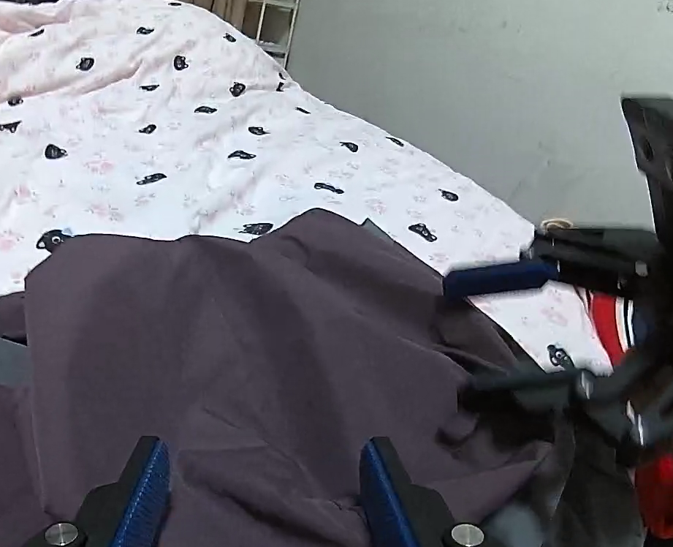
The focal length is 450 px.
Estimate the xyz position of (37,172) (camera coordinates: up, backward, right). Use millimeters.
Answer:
(109, -355, -281)

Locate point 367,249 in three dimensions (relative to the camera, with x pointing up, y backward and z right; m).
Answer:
(0.013, -0.244, 0.017)

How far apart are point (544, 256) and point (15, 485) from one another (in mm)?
254

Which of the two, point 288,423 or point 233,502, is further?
point 288,423

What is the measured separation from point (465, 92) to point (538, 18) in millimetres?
388

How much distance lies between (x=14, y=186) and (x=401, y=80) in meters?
1.541

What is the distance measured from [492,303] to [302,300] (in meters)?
0.245

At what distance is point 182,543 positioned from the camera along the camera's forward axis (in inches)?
3.86

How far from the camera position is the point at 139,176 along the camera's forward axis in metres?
0.399

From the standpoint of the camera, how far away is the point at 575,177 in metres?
1.198

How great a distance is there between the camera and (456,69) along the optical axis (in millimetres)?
1419

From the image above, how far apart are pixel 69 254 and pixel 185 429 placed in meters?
0.097

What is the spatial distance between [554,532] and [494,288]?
0.133 meters

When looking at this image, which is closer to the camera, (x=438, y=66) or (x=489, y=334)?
(x=489, y=334)

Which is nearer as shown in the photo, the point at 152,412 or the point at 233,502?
the point at 233,502

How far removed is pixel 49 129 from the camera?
44.3 centimetres

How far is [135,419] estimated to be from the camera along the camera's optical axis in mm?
128

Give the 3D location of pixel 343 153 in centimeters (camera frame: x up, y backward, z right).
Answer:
(15.9, -58.5, 1.2)

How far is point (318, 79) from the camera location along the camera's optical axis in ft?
6.332

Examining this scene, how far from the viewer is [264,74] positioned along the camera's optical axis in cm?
82.7

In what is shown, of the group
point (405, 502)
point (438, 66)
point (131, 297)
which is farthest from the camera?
point (438, 66)

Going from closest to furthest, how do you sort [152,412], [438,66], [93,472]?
[93,472] → [152,412] → [438,66]

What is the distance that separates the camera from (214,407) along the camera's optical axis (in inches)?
5.67
